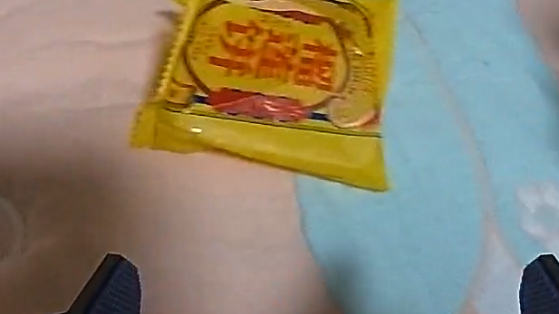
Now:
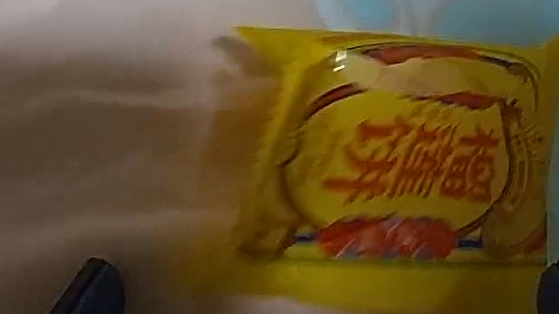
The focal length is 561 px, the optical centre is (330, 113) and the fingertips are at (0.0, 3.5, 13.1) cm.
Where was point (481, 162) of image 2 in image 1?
[324, 64]
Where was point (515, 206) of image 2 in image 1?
[352, 96]
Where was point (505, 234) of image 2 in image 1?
[345, 113]
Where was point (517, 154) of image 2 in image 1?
[352, 61]
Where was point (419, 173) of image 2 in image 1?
[274, 63]
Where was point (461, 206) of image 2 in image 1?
[310, 92]
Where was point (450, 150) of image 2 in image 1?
[296, 51]
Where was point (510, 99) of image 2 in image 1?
[338, 21]
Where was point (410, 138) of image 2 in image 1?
[263, 37]
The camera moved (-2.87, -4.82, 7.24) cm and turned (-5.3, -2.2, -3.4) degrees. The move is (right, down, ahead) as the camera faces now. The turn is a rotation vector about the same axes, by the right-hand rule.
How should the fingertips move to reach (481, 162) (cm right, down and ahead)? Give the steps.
In image 1: (324, 64)
Lens distortion: small
With the camera's turn undone = (324, 64) rotated by (5.3, 2.2, 3.4) degrees = (350, 11)
Shift in y = 11 − 162 = -151 px
Pixels from centre = 11 − 113 = -102 px
Depth = (focal length × move down − pixels from centre × move ahead) / shift = (561 × (-4.82) − (-102) × 7.24) / (-151) = (-2704.02 − (-738.48)) / (-151) = -1965.54 / (-151) = 13.0 cm
Right of the camera = (x − centre x) × depth / focal length = (481 − 330) × 13.0 / 561 = 3.5 cm
Down from the camera = (y − centre y) × depth / focal length = (162 − 113) × 13.0 / 561 = 1.1 cm
Offset = (right, down, depth) − fingertips = (3.5, 1.1, 13.0) − (0.0, 3.5, 13.1) = (3.5, -2.4, -0.1) cm
Is that point where the fingertips would close? no
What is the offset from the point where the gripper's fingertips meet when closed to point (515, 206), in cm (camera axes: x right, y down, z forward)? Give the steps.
In image 1: (352, 96)
Lens distortion: small
With the camera's turn undone = (352, 96) rotated by (5.3, 2.2, 3.4) degrees = (376, 46)
Shift in y = 46 − 206 = -160 px
Pixels from centre = 46 − 113 = -67 px
Depth = (focal length × move down − pixels from centre × move ahead) / shift = (561 × (-4.82) − (-67) × 7.24) / (-160) = (-2704.02 − (-485.08)) / (-160) = -2218.94 / (-160) = 13.9 cm
Right of the camera ≈ 4.8 cm
Down from the camera ≈ 2.4 cm
Offset = (right, down, depth) − fingertips = (4.8, 2.4, 13.9) − (0.0, 3.5, 13.1) = (4.8, -1.1, 0.8) cm
Is that point where the fingertips would close? maybe
